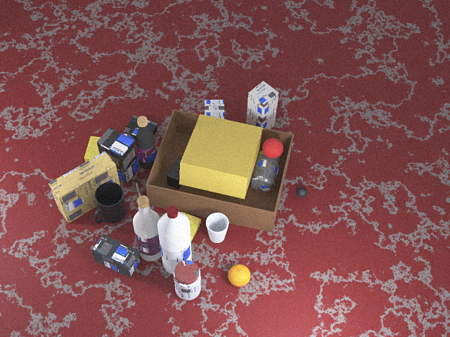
the depth at point [221, 312] (m)? Just the number.
Answer: 1.9
the depth at point [116, 149] (m)? Just the number.
Answer: 2.0
the depth at the bottle at [174, 238] (m)? Just the number.
Answer: 1.8
the depth at the mug at [110, 197] (m)? Just the number.
Answer: 2.1
the depth at the jar at [264, 173] (m)? Just the number.
Answer: 2.1
the depth at point [160, 71] (m)? Just the number.
Answer: 2.4
Depth to point [189, 119], please. (Unit: m) Just the number.
Answer: 2.2
